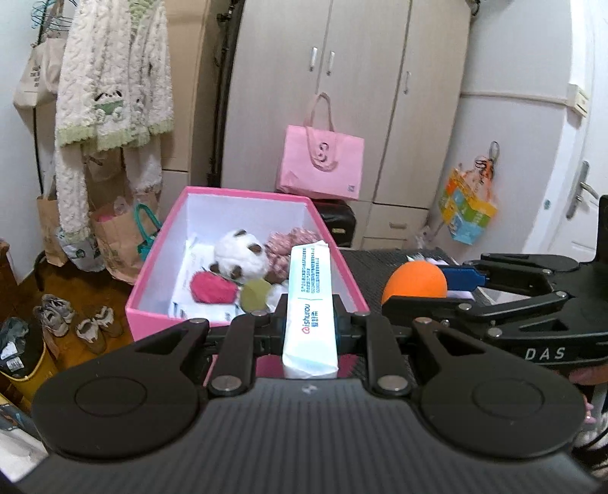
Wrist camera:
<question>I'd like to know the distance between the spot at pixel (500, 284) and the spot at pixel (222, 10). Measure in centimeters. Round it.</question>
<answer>It's about 148cm.</answer>
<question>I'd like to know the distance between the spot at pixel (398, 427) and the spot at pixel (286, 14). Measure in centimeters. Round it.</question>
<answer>It's about 122cm.</answer>
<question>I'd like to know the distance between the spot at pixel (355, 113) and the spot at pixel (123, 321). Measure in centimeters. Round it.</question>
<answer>It's about 133cm.</answer>
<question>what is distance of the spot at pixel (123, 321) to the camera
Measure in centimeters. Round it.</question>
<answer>Close to 99cm.</answer>
